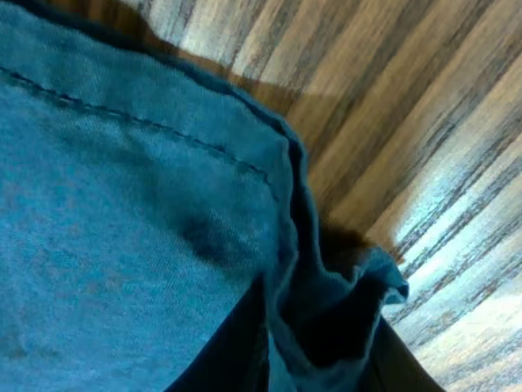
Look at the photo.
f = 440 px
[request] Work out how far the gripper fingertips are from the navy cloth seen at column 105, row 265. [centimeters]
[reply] 4.4 centimeters
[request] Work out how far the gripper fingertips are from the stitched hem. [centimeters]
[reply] 6.8 centimeters
